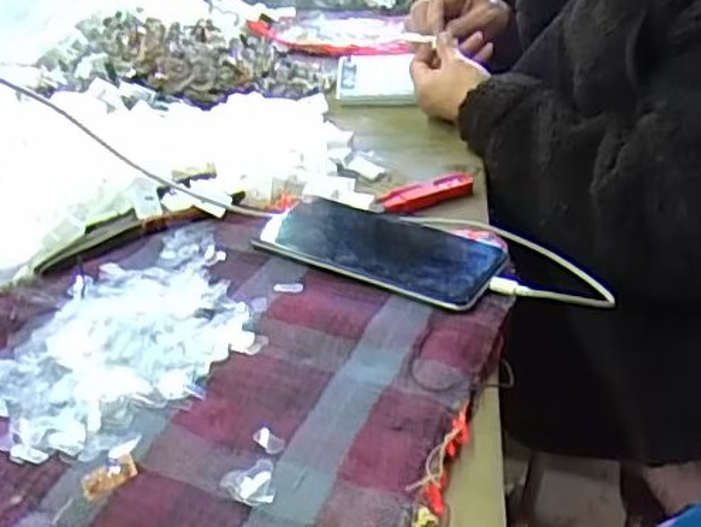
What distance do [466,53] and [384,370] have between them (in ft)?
1.520

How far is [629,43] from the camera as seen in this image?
0.607m

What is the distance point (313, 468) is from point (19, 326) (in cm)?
20.4

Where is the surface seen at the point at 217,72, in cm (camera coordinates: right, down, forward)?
(-14.0, -20.1, 84.8)

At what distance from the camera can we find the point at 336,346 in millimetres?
449

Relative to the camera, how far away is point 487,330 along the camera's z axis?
45.6 centimetres

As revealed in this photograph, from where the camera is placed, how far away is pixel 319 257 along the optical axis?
522mm

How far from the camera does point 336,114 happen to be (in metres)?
0.821

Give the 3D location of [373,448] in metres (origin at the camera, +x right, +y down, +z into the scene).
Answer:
(0.011, 0.087, 0.378)

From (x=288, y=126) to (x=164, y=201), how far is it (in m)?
0.187

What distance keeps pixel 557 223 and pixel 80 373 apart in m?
0.381

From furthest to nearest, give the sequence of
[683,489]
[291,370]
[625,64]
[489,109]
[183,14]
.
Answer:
[183,14] → [683,489] → [489,109] → [625,64] → [291,370]

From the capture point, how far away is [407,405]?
1.324 feet

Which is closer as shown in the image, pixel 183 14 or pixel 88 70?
pixel 88 70

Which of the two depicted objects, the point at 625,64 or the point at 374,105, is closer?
the point at 625,64

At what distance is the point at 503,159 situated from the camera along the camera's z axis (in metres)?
0.669

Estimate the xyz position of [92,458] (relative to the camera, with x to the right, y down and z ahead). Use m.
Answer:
(-0.119, 0.090, 0.377)

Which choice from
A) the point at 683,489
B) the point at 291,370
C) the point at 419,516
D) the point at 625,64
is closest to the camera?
the point at 419,516

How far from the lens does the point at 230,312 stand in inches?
18.82

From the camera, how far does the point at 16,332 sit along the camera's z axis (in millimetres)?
458

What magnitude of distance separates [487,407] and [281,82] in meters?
0.552

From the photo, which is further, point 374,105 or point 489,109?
point 374,105

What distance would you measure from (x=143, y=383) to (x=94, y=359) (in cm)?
3.5
